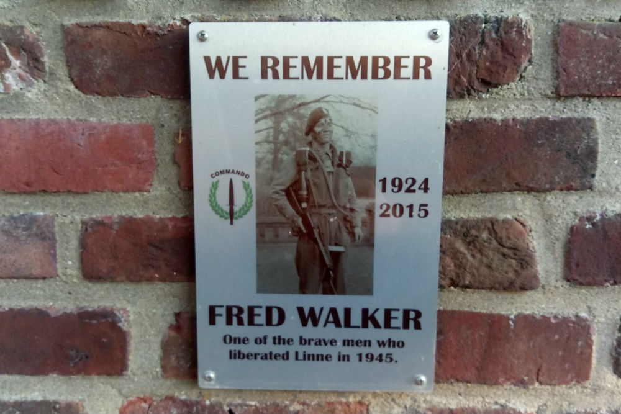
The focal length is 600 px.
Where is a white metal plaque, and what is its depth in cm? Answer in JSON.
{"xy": [318, 203], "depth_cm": 48.0}
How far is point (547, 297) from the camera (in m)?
0.486
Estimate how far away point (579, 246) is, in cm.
47.8
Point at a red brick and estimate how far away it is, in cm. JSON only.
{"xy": [512, 349], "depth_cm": 49.3}
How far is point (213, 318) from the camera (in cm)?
50.2
